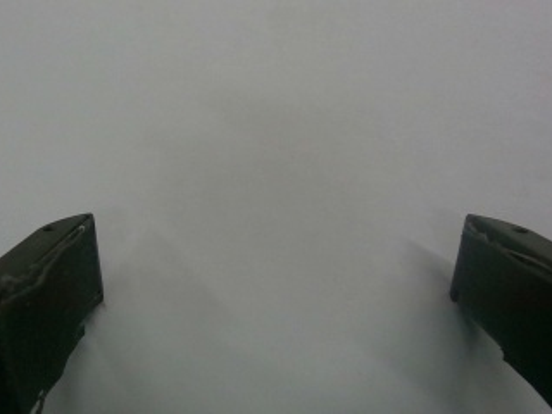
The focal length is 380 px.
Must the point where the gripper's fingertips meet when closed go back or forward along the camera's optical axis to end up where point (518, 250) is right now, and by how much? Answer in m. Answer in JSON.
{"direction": "back", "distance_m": 0.039}

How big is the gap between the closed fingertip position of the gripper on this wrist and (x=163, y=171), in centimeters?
4.2

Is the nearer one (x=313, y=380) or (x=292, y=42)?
(x=313, y=380)

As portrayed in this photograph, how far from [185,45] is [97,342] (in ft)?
0.37

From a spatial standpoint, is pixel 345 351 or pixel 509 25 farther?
pixel 509 25

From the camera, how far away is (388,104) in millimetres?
136

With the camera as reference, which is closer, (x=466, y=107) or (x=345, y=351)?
(x=345, y=351)

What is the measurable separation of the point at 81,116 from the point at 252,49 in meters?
0.07

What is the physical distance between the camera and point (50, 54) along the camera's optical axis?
0.14 metres

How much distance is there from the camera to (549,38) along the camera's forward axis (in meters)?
0.16

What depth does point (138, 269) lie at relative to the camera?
10.9 cm

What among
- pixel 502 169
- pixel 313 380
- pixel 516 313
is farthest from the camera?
pixel 502 169

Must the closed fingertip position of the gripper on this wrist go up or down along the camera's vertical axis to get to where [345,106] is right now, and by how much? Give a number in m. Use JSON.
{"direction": "up", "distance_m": 0.043}

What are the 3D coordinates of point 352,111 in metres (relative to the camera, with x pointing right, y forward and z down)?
(0.027, 0.137, -0.034)

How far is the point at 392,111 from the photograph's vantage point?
0.442 feet

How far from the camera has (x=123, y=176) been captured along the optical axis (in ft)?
0.40

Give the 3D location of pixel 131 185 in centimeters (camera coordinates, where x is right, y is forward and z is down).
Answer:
(-4.8, 12.0, -0.7)

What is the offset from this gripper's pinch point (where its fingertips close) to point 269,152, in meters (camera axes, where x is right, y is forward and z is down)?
(-0.001, 0.016, -0.025)

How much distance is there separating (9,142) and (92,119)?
3.0 centimetres

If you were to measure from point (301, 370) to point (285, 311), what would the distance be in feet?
0.05

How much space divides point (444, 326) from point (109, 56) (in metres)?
0.15

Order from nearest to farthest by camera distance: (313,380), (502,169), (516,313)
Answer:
1. (516,313)
2. (313,380)
3. (502,169)

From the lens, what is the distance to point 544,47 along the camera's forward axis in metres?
0.16

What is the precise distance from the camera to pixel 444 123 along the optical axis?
0.439ft

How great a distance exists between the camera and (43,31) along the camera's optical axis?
145 millimetres

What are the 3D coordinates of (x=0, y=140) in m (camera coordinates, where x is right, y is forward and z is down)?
(-0.097, 0.123, -0.024)

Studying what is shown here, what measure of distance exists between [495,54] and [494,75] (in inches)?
0.48
